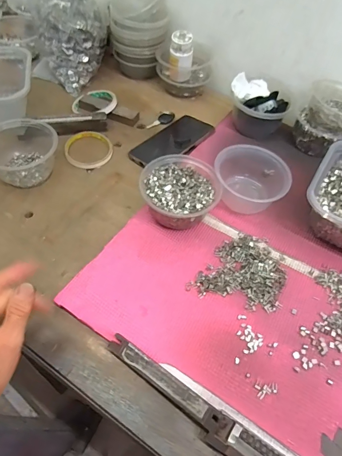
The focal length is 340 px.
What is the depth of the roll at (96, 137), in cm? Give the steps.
Edge pixels: (64, 150), (113, 150)
True size: about 8.7 cm
Apparent size = 113 - 64 = 49 px
Depth = focal length * true size / apparent size = 340 * 8.7 / 49 = 60.4 cm
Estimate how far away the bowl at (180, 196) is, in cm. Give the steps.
Edge pixels: (140, 192), (222, 192)
True size: about 12.2 cm
Apparent size = 222 - 140 = 82 px
Depth = focal length * true size / apparent size = 340 * 12.2 / 82 = 50.6 cm
